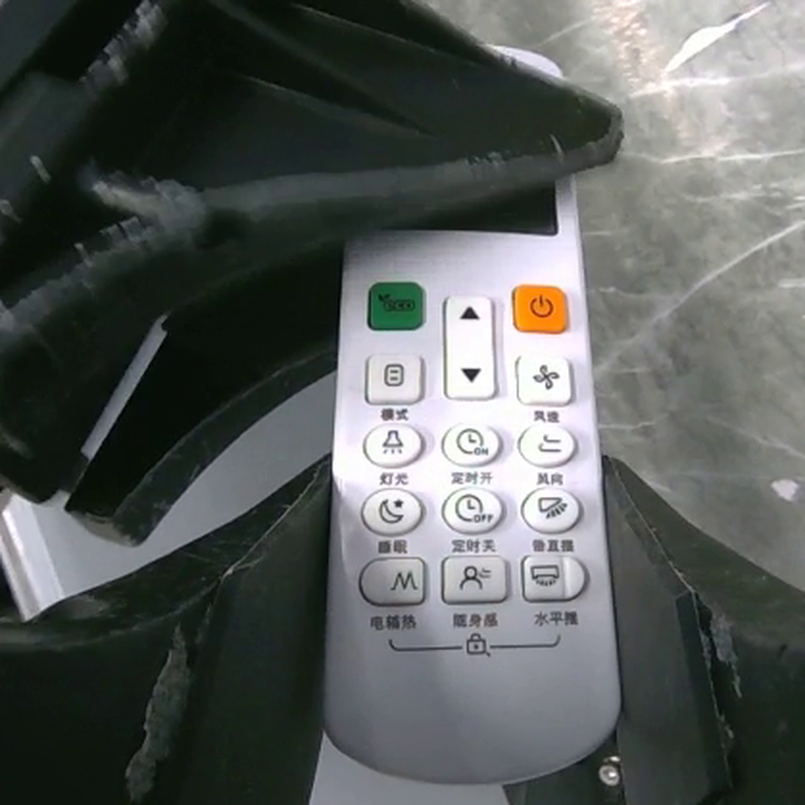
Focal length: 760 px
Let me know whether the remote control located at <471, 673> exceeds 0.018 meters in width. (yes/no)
Yes
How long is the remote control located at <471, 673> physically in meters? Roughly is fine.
0.09 meters
